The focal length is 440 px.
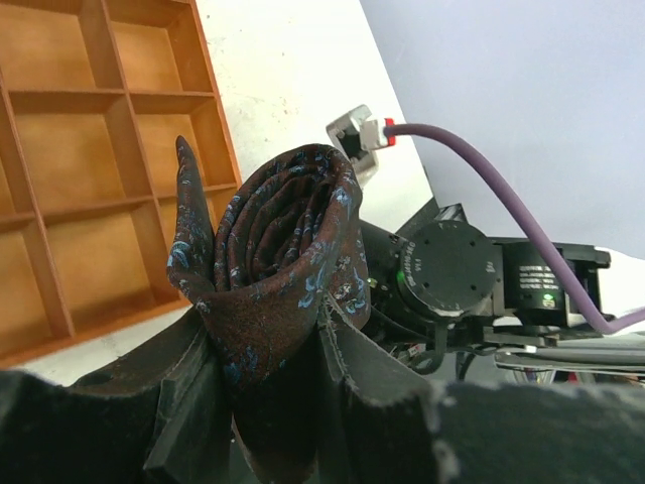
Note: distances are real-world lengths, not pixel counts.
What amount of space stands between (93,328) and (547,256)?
31.9 cm

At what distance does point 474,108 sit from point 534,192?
161 millimetres

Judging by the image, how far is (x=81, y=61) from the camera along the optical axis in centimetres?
34.7

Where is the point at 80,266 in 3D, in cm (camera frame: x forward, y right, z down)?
(32.2, -18.8, 1.9)

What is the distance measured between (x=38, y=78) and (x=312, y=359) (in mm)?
341

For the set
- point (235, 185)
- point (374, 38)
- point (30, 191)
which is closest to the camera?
point (30, 191)

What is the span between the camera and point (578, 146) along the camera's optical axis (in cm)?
64.4

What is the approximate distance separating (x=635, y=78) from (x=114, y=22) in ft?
2.007

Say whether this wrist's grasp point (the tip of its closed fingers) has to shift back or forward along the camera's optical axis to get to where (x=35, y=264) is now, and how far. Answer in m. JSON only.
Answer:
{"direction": "forward", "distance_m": 0.144}

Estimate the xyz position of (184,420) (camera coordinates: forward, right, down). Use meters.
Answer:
(0.068, -0.022, 0.029)

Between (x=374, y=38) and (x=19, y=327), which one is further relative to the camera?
(x=374, y=38)

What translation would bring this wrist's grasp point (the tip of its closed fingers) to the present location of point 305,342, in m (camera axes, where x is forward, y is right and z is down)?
(-0.040, 0.013, 0.006)

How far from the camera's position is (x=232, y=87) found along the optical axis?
1.532 feet

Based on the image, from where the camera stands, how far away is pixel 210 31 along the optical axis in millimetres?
455

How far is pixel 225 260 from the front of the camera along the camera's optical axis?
0.407 feet

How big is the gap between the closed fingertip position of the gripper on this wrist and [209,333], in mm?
51

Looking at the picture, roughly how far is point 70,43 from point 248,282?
0.339m

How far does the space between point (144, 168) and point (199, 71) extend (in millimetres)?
115

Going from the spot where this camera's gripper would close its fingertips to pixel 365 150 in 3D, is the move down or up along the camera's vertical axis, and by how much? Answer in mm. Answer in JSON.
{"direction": "up", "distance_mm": 82}

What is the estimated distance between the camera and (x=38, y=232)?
27.8cm

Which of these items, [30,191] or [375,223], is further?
[375,223]

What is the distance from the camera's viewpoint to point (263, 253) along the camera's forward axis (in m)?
0.126

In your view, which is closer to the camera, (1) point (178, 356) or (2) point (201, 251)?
(1) point (178, 356)

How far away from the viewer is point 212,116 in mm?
397

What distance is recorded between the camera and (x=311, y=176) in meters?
0.139

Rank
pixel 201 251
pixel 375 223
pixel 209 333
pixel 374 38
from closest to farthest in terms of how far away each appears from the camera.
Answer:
pixel 209 333, pixel 201 251, pixel 375 223, pixel 374 38

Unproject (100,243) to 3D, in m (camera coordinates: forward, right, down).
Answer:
(0.336, -0.178, 0.001)
